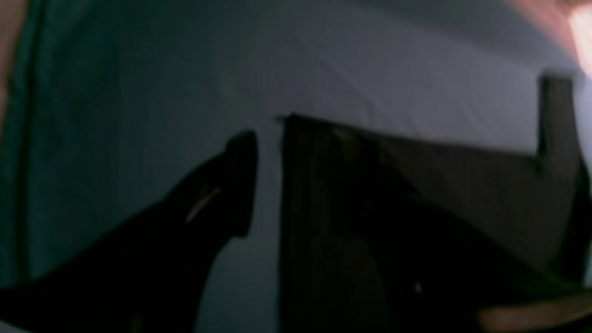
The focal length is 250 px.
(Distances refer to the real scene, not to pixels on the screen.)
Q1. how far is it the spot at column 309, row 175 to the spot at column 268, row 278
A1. About 3.5 inches

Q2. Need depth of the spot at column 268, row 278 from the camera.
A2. About 7.9 inches

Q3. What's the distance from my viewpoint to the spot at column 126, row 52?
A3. About 6.8 inches

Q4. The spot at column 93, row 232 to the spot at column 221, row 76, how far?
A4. About 5.5 inches

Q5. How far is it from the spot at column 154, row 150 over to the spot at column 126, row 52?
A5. About 2.8 inches

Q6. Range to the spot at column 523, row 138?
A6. About 14.4 inches

